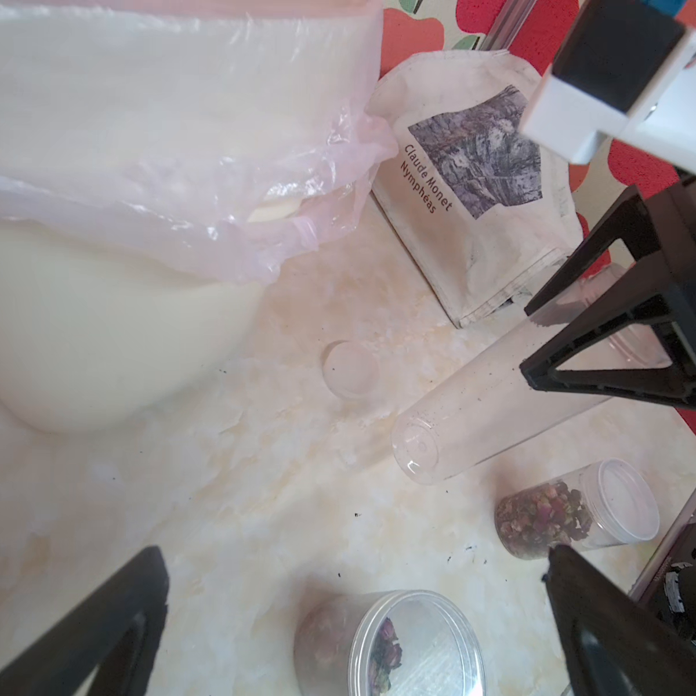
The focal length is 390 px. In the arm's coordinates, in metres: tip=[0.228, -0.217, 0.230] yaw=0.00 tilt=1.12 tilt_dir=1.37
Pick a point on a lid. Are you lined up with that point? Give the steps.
Lid: pixel (414, 653)
Going straight down, the gripper lands at: (232, 605)
Error right in the image ≈ 0.077 m
Error up in the image ≈ -0.022 m
Image right, in the arm's axes = (cos(yaw), sin(yaw)) = (cos(0.00), sin(0.00)) = (1.000, 0.000)
Image up, in the arm's axes = (-sin(yaw), cos(yaw)) = (0.000, 1.000)
Move = error right · image right + error up · image up = 0.077 · (1.000, 0.000) + (-0.022) · (0.000, 1.000) = (0.077, -0.022) m
Goal = tip + move = (0.228, -0.217) + (0.077, -0.022) = (0.305, -0.239) m
Distance to move = √(0.077² + (-0.022)²) = 0.080 m
Lined up (within 0.02 m)? 0.080 ≥ 0.02, so no
